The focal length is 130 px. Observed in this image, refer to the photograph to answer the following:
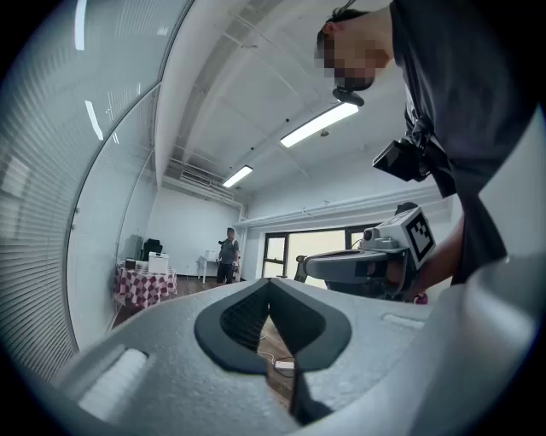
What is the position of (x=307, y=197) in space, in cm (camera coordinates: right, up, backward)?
(92.4, 41.7, -311.7)

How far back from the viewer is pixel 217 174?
12.971 feet

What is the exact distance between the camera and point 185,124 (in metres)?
2.26

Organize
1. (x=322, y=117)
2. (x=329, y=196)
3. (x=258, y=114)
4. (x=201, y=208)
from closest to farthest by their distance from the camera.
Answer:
(x=322, y=117), (x=258, y=114), (x=329, y=196), (x=201, y=208)

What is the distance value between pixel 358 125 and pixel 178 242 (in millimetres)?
5321

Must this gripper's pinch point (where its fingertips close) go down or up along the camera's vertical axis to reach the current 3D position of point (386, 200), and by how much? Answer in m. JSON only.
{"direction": "up", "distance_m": 0.291}

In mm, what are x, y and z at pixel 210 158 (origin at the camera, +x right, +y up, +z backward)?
(-1679, 1571, -3261)

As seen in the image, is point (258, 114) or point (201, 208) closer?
point (258, 114)

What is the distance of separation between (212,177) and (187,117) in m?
2.14

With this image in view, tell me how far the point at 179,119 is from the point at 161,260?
267.8 cm

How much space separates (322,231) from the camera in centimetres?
306.2

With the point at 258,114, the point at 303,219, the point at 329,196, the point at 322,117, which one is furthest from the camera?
the point at 303,219

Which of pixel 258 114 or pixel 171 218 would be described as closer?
pixel 258 114

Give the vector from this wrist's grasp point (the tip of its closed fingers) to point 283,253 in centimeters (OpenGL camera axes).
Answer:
(38.4, -109.0, -358.7)

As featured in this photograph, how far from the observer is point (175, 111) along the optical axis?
1454 millimetres

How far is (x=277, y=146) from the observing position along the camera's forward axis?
2.44 m

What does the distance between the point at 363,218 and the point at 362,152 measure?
1.41 metres

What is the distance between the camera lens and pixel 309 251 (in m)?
3.18

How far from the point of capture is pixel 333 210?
2378 millimetres

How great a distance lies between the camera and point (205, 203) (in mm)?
4186

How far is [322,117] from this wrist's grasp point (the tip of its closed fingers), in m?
2.07

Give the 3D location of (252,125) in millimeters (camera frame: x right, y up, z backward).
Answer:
(-359, 1766, -2240)

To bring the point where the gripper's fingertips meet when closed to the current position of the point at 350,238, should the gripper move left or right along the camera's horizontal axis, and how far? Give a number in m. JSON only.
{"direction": "right", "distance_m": 1.698}

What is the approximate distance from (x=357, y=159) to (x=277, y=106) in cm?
193.8

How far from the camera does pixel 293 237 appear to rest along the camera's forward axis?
3.64m

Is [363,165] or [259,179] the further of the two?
[259,179]

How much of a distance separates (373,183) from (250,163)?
2.71 metres
